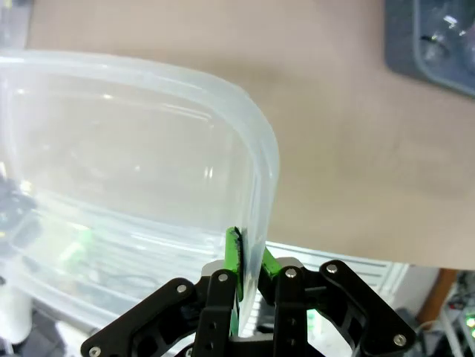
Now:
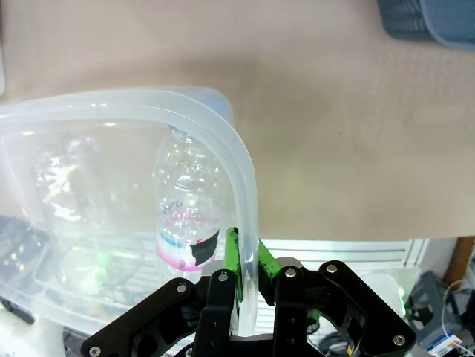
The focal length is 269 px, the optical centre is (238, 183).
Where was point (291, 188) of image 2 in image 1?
[277, 195]
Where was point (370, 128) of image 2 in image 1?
[359, 150]
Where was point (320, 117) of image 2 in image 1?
[314, 133]
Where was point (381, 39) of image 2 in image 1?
[380, 70]
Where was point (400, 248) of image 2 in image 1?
[376, 272]
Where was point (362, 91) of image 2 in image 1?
[356, 115]
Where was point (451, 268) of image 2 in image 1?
[425, 308]
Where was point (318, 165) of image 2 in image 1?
[305, 177]
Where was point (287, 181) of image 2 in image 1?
[275, 188]
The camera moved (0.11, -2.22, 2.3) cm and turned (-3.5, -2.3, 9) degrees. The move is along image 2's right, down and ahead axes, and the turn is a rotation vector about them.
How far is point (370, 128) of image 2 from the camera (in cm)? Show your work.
Same point in image 1: (359, 150)
Lens distortion: too large to triangulate
Depth ≈ 29.3 cm
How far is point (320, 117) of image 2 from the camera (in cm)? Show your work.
Same point in image 1: (314, 133)
Lens distortion: small
With the camera's turn undone = (314, 133) rotated by (3.5, 2.3, -9) degrees = (317, 103)
Disparity in y = 103 - 117 = -14 px
Pixels from centre = 103 - 183 = -80 px
Depth = (focal length * move down - pixels from centre * move ahead) / disparity = (269 * (-2.22) - (-80) * 2.3) / (-14) = (-597.18 - (-184)) / (-14) = -413.18 / (-14) = 29.5 cm
